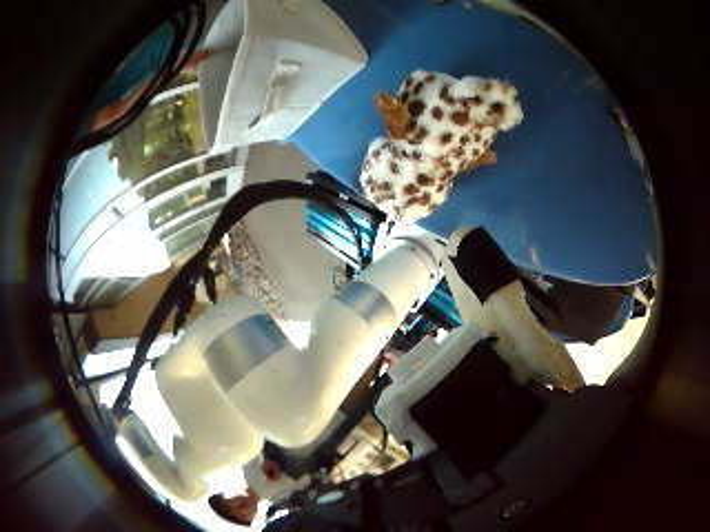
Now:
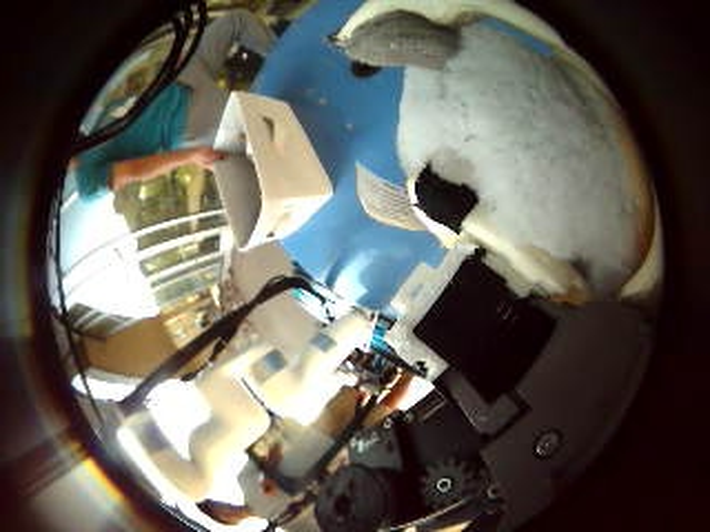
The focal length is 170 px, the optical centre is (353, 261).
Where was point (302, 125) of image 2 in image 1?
out of view
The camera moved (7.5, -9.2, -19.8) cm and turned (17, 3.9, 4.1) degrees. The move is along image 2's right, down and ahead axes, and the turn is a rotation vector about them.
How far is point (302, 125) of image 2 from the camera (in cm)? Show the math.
Same point in image 1: out of view, so can't triangulate
Depth by eye ≈ 33.3 cm
